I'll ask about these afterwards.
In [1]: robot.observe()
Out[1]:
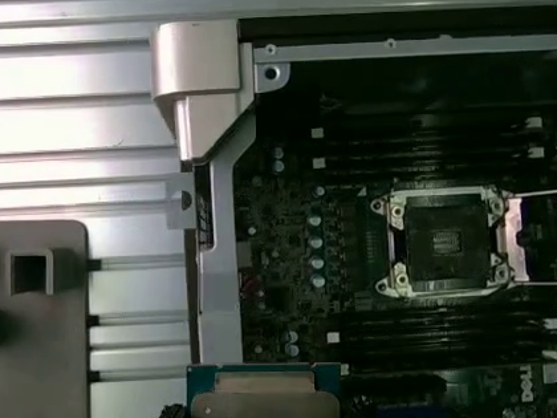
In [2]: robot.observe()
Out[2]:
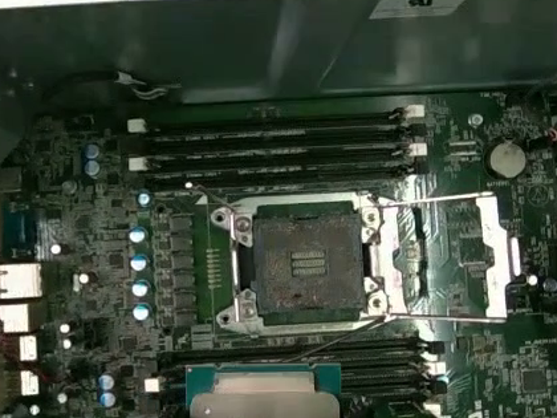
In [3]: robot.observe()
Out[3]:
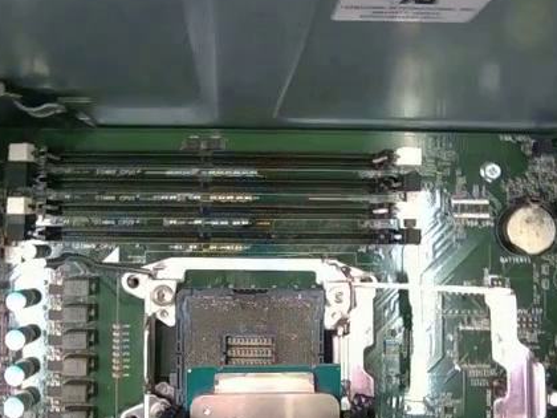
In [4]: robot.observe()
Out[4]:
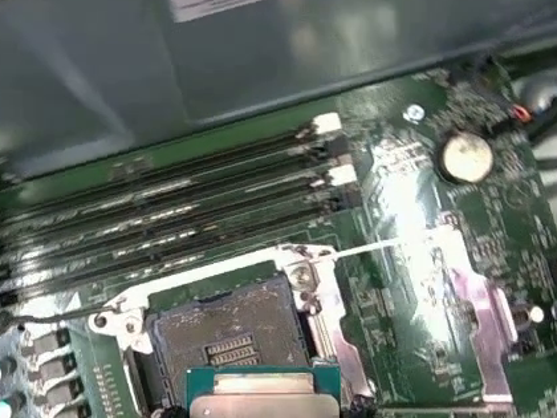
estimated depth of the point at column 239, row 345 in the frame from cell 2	28.6 centimetres.
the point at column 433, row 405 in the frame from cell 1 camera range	36.6 centimetres.
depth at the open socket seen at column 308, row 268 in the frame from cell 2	29.0 centimetres.
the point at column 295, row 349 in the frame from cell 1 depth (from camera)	35.1 centimetres.
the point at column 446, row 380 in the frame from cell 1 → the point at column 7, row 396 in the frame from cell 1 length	30.6 centimetres.
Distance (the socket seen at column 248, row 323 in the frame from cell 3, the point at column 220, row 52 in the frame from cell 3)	11.3 centimetres.
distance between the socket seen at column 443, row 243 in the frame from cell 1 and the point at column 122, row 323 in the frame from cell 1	23.2 centimetres.
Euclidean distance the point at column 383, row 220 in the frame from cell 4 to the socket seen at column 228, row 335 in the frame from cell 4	7.8 centimetres.
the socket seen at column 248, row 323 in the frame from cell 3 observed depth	21.0 centimetres.
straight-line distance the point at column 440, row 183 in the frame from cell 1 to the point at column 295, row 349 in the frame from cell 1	15.2 centimetres.
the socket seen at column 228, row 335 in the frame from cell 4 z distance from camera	20.9 centimetres.
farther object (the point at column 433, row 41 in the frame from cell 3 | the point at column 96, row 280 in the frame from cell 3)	The point at column 96, row 280 in the frame from cell 3.
